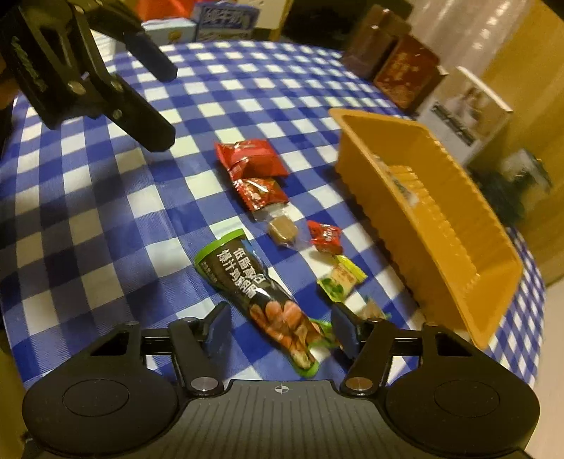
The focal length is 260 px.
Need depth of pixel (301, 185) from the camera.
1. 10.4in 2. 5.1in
1
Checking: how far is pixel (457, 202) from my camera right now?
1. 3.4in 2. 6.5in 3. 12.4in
3
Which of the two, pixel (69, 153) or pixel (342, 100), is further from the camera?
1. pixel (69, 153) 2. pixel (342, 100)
2
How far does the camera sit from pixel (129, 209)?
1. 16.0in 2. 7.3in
2
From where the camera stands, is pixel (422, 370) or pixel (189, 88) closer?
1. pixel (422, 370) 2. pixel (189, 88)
1
